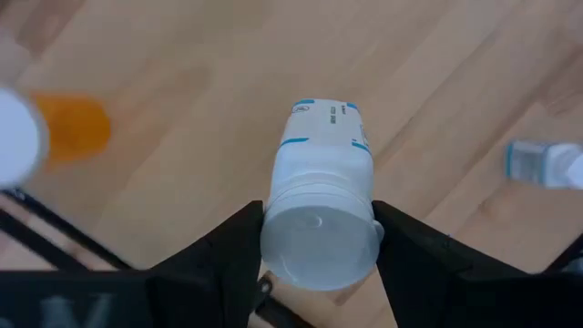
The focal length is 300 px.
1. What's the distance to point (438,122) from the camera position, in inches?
14 in
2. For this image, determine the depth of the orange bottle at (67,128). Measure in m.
0.15 m
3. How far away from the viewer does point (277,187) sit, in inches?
4 in
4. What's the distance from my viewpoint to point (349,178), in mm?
101 mm
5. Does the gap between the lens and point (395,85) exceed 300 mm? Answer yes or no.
No
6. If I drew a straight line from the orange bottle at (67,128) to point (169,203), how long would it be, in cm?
7 cm
